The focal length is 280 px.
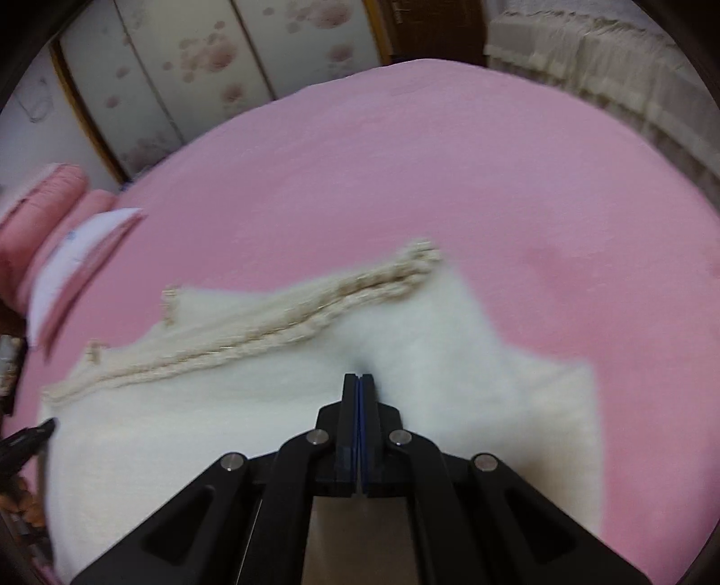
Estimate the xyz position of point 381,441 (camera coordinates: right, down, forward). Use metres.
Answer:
(0.006, 0.040, 0.076)

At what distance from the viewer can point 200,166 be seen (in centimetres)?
49.9

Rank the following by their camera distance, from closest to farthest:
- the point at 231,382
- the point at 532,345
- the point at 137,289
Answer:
1. the point at 532,345
2. the point at 231,382
3. the point at 137,289

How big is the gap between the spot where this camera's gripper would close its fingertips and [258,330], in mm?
59

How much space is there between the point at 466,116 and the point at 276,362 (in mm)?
345

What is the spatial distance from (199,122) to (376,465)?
6.735 ft

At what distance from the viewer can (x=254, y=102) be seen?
1.281m

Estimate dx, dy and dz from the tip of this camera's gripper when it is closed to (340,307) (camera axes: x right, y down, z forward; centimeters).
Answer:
(-1.1, -3.7, 0.2)

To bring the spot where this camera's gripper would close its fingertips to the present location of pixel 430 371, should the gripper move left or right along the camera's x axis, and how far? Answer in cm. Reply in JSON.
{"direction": "right", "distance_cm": 2.7}

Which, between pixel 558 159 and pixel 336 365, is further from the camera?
pixel 558 159

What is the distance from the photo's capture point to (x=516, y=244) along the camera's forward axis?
14.1 cm

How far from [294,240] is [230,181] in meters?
0.239

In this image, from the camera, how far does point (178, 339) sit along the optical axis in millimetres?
148

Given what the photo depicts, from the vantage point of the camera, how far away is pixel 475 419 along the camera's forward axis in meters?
0.092

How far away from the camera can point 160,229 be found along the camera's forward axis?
340 millimetres

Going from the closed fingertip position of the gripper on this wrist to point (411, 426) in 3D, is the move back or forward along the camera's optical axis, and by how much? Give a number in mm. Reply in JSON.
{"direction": "back", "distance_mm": 32}

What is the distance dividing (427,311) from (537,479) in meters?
0.088

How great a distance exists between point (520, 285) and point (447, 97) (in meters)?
0.381

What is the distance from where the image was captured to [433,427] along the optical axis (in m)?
0.095

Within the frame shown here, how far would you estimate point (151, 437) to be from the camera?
12.4 centimetres

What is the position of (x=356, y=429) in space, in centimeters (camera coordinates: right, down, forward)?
(-0.1, 3.9, 8.1)

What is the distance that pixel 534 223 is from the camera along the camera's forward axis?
145mm

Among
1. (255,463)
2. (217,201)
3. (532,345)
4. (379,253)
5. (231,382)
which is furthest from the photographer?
(217,201)

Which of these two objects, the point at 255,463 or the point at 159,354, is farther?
the point at 159,354

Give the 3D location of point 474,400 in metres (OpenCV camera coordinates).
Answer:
(0.044, 0.036, 0.096)

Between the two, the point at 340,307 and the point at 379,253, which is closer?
the point at 340,307

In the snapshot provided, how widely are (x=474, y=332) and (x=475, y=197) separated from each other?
0.112 meters
